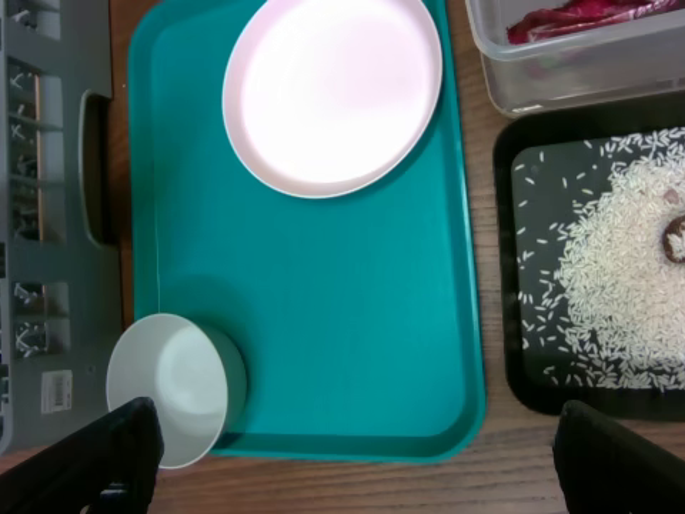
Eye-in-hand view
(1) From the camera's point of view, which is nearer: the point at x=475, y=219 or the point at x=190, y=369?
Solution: the point at x=475, y=219
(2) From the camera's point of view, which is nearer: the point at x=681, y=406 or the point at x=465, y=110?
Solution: the point at x=681, y=406
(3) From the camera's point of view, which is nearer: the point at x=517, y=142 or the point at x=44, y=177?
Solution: the point at x=517, y=142
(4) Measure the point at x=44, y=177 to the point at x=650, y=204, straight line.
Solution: 0.471 m
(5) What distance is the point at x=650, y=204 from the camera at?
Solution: 0.292 m
